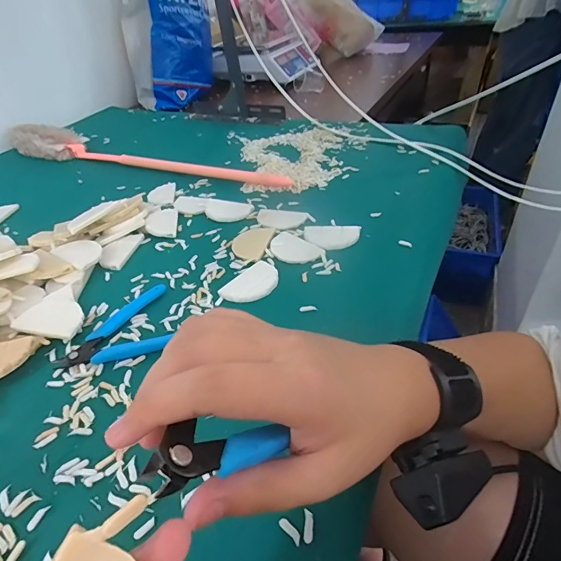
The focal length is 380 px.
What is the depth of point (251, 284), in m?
0.416
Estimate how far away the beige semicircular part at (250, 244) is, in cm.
47.6
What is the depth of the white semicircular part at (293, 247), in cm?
45.5
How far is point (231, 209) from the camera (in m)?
0.540
